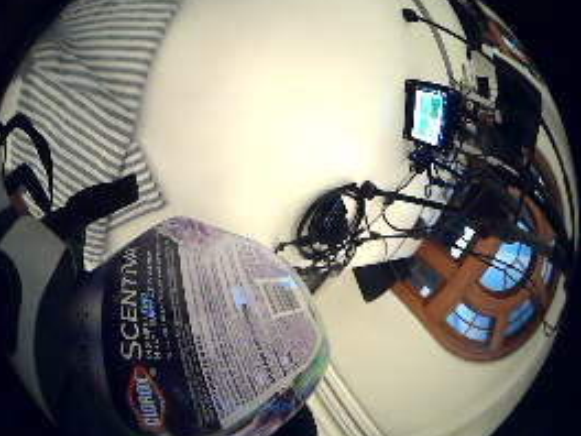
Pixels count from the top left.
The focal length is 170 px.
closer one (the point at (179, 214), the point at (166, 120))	point at (166, 120)
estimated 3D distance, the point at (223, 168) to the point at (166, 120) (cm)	8.1
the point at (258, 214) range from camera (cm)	23.5
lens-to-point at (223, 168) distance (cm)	17.6
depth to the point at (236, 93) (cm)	14.1
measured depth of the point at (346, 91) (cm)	19.7
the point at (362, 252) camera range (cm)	54.6
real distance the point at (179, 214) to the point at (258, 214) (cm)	10.7
